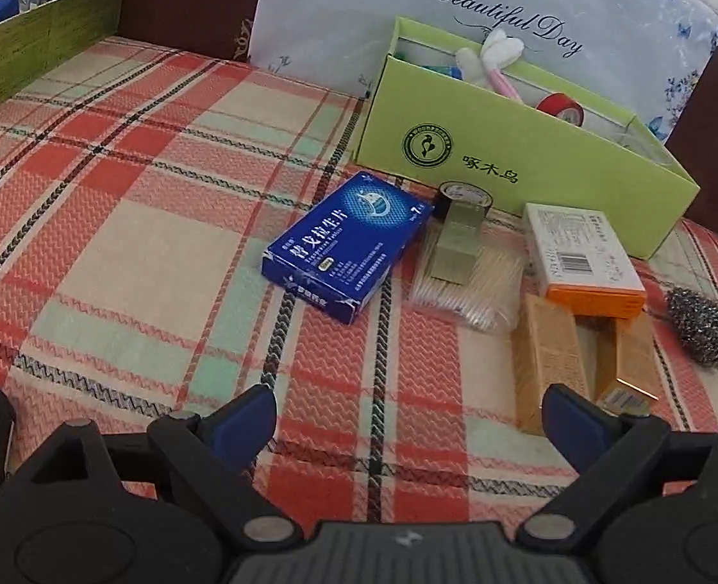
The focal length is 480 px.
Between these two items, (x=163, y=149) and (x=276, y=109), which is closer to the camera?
(x=163, y=149)

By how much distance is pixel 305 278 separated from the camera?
232 mm

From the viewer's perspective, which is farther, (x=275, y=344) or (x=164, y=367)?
(x=275, y=344)

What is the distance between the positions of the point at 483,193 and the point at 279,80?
0.772 feet

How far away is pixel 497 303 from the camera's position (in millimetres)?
265

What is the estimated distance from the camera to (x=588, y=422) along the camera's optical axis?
0.341 feet

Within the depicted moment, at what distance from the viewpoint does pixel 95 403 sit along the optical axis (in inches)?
6.55

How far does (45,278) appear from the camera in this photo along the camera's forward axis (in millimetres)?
197

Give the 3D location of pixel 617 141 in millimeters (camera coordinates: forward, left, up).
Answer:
(444, -278, 163)

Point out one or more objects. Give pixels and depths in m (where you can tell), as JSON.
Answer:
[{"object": "black tape roll", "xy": [444, 206]}, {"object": "steel wool scourer", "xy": [704, 328], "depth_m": 0.284}, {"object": "orange-and-white box", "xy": [586, 257], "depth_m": 0.285}, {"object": "blue medicine box", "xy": [345, 244], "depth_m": 0.252}, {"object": "light green box", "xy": [518, 174], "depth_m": 0.332}]

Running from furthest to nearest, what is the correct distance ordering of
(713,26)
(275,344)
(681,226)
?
(681,226) > (713,26) > (275,344)

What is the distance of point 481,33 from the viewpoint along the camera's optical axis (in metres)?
0.41

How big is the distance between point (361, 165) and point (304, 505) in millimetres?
249

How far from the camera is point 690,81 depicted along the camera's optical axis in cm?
40.2

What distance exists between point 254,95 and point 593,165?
0.943 ft

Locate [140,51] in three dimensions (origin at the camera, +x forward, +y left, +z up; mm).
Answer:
(406, 230, 240)

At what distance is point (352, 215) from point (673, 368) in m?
0.25

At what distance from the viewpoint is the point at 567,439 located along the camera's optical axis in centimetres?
11.3
